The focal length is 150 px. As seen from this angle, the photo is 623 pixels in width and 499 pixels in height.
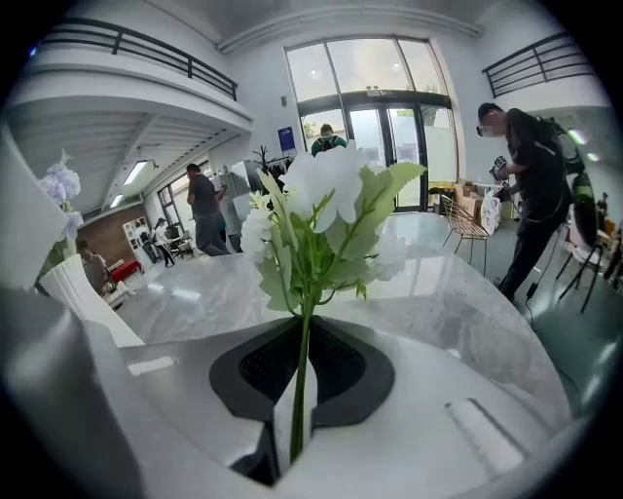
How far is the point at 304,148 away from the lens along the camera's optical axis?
271.3cm

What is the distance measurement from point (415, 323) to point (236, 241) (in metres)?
3.576

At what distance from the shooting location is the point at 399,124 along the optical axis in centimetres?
222.5

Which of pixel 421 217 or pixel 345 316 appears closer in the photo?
pixel 345 316

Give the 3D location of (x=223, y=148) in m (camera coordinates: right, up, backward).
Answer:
(-2.040, 2.297, -2.865)

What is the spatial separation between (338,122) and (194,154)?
142.49 inches

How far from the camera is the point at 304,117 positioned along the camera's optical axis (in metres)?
2.562

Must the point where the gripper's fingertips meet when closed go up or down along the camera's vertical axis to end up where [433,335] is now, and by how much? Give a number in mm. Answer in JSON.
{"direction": "down", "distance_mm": 76}

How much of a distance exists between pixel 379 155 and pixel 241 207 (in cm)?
303.2

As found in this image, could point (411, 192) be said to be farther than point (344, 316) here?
Yes

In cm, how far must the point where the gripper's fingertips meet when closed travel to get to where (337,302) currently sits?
17.3

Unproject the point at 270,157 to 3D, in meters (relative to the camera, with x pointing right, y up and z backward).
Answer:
(-0.815, 1.845, -2.800)

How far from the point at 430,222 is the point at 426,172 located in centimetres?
118.0

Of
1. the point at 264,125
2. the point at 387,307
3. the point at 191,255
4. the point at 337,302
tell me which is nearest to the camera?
the point at 387,307

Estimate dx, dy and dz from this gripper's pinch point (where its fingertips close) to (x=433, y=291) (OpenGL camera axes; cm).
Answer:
(23.9, -3.5, -11.1)

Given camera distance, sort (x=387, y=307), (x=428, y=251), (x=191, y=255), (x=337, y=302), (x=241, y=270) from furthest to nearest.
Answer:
1. (x=191, y=255)
2. (x=241, y=270)
3. (x=428, y=251)
4. (x=337, y=302)
5. (x=387, y=307)

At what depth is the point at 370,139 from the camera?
8.288 feet

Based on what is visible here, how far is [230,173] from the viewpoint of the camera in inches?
105.74

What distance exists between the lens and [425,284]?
0.788 feet

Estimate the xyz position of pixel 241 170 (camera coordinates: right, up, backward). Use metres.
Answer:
(-1.336, 1.491, -2.617)

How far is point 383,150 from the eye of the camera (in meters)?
2.550

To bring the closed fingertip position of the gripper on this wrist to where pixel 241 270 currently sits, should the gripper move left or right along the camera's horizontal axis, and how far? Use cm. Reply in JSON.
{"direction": "left", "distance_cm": 20.8}

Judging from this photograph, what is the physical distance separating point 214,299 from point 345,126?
348.4 centimetres

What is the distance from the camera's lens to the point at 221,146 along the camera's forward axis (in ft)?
9.342

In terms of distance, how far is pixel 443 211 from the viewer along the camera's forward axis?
2.442 m

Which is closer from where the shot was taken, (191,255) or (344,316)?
(344,316)

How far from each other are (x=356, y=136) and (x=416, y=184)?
1634 mm
